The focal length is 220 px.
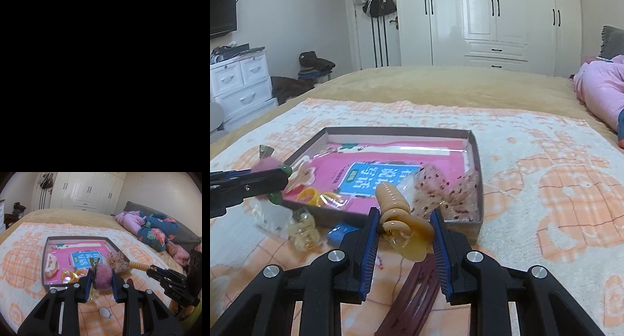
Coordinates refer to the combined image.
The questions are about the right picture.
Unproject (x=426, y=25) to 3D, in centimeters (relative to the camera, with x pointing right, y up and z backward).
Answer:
(14.0, 171.6, -221.9)

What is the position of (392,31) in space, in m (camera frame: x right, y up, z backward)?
(-0.333, 2.000, -2.725)

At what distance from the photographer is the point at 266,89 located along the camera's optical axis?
52.26 inches

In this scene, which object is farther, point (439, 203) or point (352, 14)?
point (352, 14)

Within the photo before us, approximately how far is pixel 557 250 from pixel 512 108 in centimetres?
53.4

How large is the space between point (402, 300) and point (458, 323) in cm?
5.5

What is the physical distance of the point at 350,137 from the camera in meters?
0.431

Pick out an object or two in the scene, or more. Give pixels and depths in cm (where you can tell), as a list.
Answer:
- dark red snap clip (407, 311): 15.5 cm
- beige spiral hair tie (393, 201)

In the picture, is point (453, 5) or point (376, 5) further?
point (376, 5)

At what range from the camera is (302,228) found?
205mm

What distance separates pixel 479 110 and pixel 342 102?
47.1cm

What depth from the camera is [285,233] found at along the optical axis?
0.226 meters

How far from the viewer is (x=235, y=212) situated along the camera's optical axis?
0.826 feet

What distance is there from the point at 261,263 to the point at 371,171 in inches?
8.58

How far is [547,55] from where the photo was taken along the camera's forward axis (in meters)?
2.032

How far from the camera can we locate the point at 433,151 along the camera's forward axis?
15.70 inches

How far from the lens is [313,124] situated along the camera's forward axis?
54.9cm
